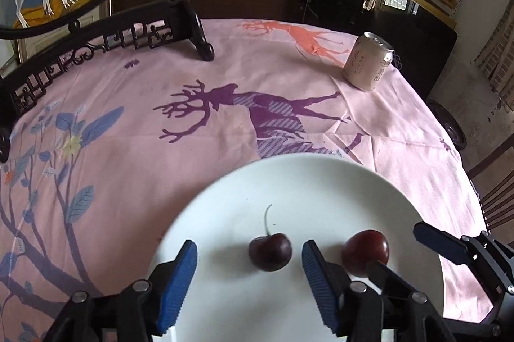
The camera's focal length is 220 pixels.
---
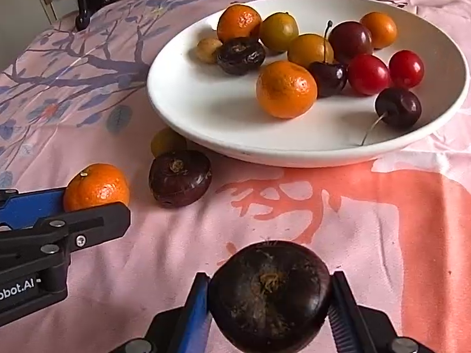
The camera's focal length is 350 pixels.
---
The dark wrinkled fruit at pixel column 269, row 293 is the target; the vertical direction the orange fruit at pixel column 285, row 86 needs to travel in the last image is down.
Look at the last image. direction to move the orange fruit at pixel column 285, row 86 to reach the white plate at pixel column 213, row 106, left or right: left
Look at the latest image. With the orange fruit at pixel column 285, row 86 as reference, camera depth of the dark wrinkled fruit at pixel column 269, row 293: closer.
